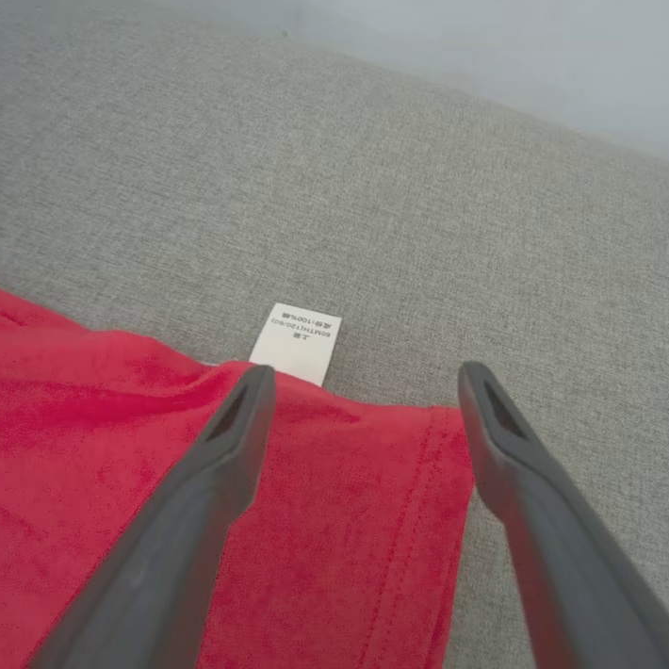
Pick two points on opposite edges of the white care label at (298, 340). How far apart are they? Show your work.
Actual size ≈ 2.6 cm
Opposite edges: (263, 328), (331, 352)
Size in the image = √((331 - 263)² + (352 - 328)²) = 72 px
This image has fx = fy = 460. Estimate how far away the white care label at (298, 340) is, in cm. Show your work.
Distance from the camera = focal length × actual size / size in the image = 460 × 2.6 / 72 = 16.6 cm
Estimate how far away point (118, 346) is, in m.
0.15
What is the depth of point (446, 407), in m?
0.16
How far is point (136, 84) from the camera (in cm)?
21.3
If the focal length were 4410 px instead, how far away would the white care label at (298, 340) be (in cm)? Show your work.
Distance from the camera = focal length × actual size / size in the image = 4410 × 2.6 / 72 = 159.2 cm
